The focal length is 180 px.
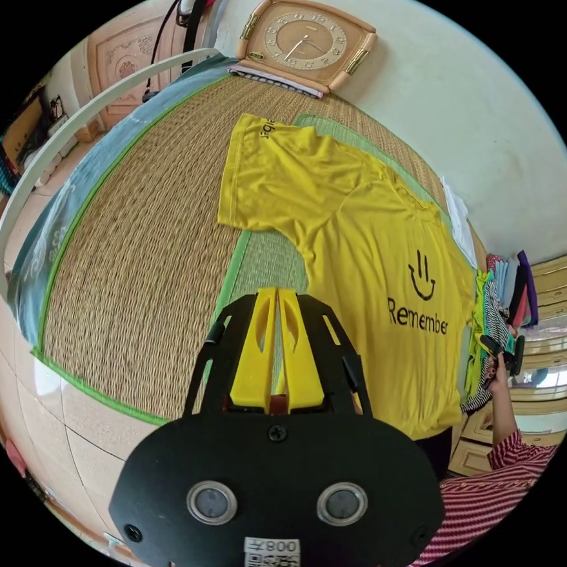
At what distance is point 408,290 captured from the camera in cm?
30.1

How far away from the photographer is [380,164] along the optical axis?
1.129 feet

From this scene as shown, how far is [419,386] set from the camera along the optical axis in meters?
0.269

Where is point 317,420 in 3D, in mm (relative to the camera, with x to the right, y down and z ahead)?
(11, 44, 47)

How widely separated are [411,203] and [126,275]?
57.9 cm

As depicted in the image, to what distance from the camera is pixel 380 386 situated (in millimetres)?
236

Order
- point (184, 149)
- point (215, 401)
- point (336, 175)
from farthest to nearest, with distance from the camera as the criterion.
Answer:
point (336, 175) → point (184, 149) → point (215, 401)

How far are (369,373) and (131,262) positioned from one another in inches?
13.66

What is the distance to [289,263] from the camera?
0.738ft

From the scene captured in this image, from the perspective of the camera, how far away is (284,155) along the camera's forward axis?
254 mm

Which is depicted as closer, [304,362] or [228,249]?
[304,362]

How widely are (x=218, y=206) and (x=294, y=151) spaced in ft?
0.575

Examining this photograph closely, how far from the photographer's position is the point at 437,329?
0.324m

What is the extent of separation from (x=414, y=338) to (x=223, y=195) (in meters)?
0.399

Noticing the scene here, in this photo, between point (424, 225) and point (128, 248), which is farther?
point (424, 225)

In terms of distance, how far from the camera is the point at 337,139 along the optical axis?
0.328m

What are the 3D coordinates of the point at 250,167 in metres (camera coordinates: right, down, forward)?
(-0.047, -0.171, 0.235)

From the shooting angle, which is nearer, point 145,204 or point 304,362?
point 304,362

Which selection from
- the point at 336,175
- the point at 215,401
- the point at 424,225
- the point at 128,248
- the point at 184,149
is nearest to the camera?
the point at 215,401

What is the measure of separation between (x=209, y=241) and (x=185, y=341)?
0.376 ft

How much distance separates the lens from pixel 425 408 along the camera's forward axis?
26.7cm

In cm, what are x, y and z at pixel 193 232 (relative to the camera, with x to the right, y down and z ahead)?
(-10.5, -6.1, 19.4)

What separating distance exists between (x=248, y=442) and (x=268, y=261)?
19.1 cm
